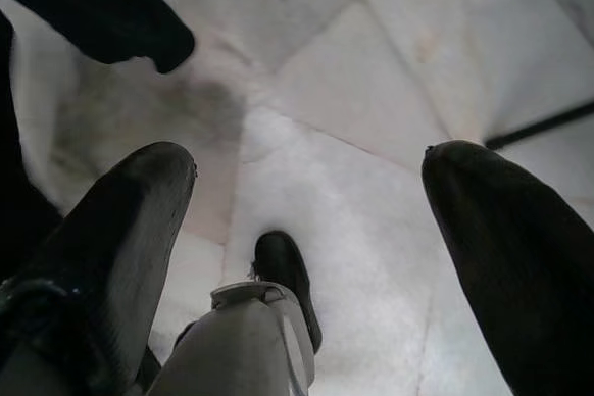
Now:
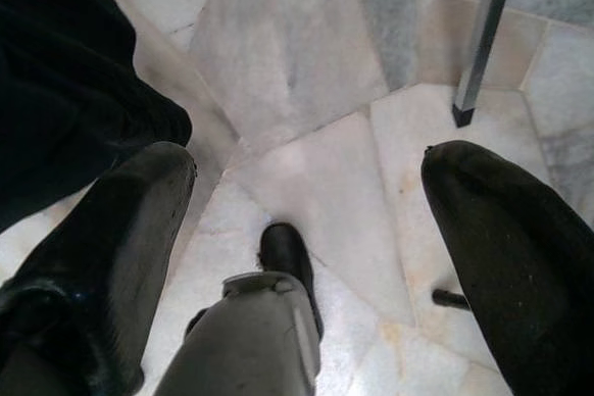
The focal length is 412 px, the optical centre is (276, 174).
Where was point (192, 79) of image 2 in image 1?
[189, 22]
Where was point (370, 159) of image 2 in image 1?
[381, 40]
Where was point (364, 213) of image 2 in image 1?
[392, 92]
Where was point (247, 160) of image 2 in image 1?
[264, 79]
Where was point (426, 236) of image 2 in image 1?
[457, 94]
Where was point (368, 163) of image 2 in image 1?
[380, 45]
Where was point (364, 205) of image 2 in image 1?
[389, 85]
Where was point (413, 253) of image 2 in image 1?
[451, 114]
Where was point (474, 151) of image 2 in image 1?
on the gripper
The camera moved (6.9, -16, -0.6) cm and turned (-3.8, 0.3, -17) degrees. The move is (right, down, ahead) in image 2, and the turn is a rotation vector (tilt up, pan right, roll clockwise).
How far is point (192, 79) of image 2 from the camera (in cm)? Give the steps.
Match in image 1: (189, 22)
Lens distortion: small
With the camera's turn undone = (189, 22) rotated by (3.8, -0.3, 17) degrees = (238, -30)
Shift in y = -30 - 79 = -109 px
Pixels from centre = -30 - 174 = -204 px
Depth = (focal length * move down - pixels from centre * move ahead) / shift = (412 * (-16) - (-204) * (-0.6)) / (-109) = (-6592 - 122.4) / (-109) = -6714.4 / (-109) = 61.6 cm
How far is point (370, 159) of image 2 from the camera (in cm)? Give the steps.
Match in image 1: (381, 40)
Lens distortion: small
With the camera's turn undone = (381, 40) rotated by (3.8, -0.3, 17) degrees = (420, 47)
Shift in y = 47 - 159 = -112 px
Pixels from centre = 47 - 174 = -127 px
Depth = (focal length * move down - pixels from centre * move ahead) / shift = (412 * (-16) - (-127) * (-0.6)) / (-112) = (-6592 - 76.2) / (-112) = -6668.2 / (-112) = 59.5 cm
